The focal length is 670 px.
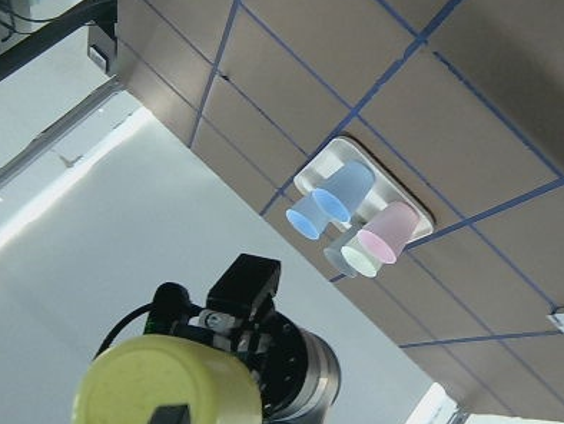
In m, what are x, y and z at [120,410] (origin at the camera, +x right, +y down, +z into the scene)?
(-0.064, 0.079, 0.279)

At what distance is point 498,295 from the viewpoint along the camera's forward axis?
1.088 meters

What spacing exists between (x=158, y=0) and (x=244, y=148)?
0.355m

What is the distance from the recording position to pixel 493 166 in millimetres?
841

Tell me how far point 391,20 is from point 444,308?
0.689 metres

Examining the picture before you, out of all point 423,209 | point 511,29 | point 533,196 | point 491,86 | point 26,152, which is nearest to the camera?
point 511,29

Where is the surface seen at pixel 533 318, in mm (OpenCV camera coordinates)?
(408, 174, 1061)

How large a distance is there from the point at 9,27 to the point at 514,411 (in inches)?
52.09

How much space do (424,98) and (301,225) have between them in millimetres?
471

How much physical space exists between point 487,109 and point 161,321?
0.476m

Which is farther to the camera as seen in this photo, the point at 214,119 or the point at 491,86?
the point at 214,119

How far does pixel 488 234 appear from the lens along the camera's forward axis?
96.6 cm

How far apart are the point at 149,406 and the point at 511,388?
1.212 meters

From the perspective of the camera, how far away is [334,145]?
3.599 ft

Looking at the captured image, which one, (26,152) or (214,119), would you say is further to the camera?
(26,152)

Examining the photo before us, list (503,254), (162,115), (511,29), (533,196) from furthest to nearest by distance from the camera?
(162,115), (503,254), (533,196), (511,29)

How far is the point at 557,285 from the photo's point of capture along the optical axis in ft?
3.081

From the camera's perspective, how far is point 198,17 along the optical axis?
111.6cm

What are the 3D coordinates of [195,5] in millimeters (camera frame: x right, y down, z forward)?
(-141, -337, 1086)

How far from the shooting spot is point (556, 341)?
1064 mm

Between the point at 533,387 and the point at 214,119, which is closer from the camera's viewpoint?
the point at 533,387

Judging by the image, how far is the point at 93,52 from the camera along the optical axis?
1618 millimetres

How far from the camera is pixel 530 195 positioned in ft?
2.723
